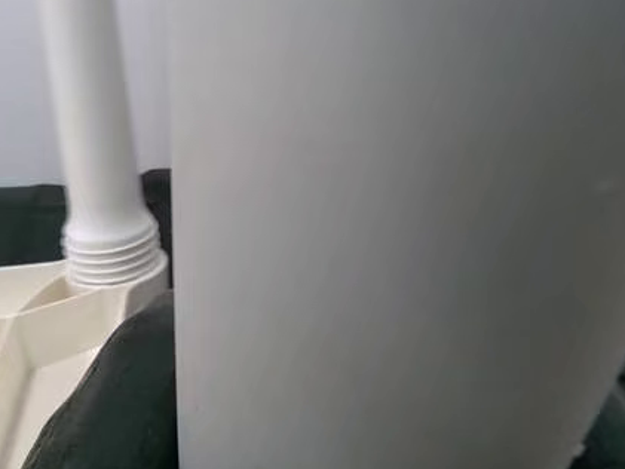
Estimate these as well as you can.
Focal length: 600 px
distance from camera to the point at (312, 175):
48 millimeters.
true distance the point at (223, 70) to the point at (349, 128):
12 millimeters.
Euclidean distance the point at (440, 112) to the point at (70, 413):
46 millimeters.
